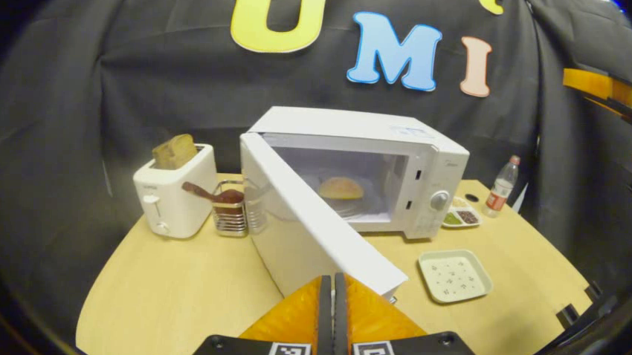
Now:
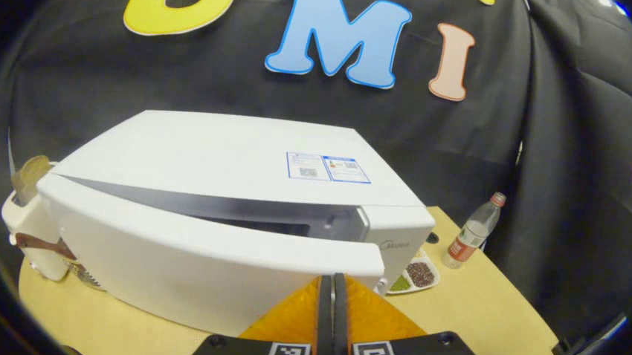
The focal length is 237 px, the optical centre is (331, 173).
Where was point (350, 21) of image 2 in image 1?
[400, 43]
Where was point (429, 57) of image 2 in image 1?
[458, 64]
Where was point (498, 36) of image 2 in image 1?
[509, 40]
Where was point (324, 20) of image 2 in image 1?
[383, 43]
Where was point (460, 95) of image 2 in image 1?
[485, 92]
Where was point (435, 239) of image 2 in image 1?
[476, 199]
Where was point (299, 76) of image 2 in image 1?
[370, 84]
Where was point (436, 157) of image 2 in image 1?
[472, 141]
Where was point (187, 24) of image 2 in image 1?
[290, 45]
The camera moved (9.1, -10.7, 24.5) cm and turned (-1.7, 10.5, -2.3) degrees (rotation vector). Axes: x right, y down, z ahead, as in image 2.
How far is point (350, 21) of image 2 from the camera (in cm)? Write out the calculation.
In image 1: (400, 43)
Lens distortion: too large to triangulate
Depth ≈ 48.7 cm
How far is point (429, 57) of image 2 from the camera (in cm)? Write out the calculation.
In image 1: (458, 64)
Lens distortion: too large to triangulate
Depth ≈ 59.3 cm
